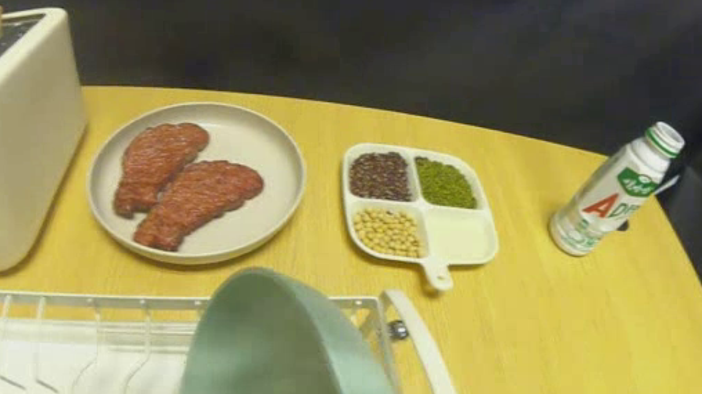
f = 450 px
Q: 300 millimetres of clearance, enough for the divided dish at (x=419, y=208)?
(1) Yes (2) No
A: 1
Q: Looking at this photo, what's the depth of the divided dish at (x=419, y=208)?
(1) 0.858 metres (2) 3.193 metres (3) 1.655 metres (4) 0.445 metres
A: 4
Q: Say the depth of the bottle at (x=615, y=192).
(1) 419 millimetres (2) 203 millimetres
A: 1
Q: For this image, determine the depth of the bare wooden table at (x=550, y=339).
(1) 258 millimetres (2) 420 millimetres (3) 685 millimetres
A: 2
